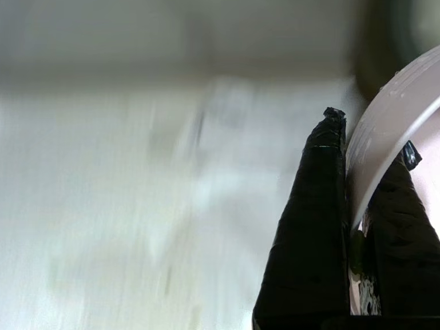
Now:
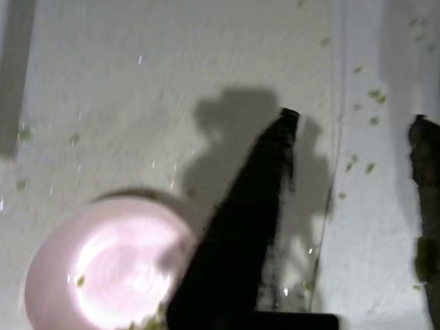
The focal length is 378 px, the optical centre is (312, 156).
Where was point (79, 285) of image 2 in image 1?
out of view
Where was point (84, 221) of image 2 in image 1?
out of view
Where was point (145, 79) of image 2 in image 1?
out of view
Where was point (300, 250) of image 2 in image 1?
out of view
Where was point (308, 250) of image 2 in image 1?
out of view
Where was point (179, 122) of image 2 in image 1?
out of view
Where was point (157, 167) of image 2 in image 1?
out of view
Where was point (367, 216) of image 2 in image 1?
out of view
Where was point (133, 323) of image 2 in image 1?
out of view
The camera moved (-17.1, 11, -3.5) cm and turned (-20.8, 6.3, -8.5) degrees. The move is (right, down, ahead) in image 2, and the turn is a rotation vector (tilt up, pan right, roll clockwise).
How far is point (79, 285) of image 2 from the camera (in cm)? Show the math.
Match in image 1: out of view, so can't triangulate
Depth by eye ≈ 28.9 cm
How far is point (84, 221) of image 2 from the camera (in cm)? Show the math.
Match in image 1: out of view, so can't triangulate
Depth by eye ≈ 27.0 cm
